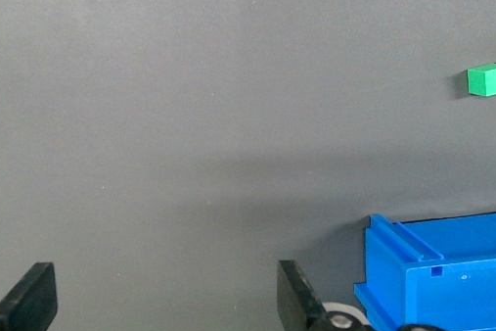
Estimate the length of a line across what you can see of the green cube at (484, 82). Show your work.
Physical span ≈ 4.0 cm
Edge pixels: (484, 66), (484, 96)
Apparent span = 96 - 66 = 30 px
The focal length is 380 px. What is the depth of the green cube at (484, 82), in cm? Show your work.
Distance from the camera = focal length × physical span / apparent span = 380 × 4.0 / 30 = 50.7 cm
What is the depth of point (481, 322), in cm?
59.8
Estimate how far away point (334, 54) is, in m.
0.523
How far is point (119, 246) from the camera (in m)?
0.585
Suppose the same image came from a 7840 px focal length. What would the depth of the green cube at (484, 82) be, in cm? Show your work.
Distance from the camera = focal length × physical span / apparent span = 7840 × 4.0 / 30 = 1045.3 cm
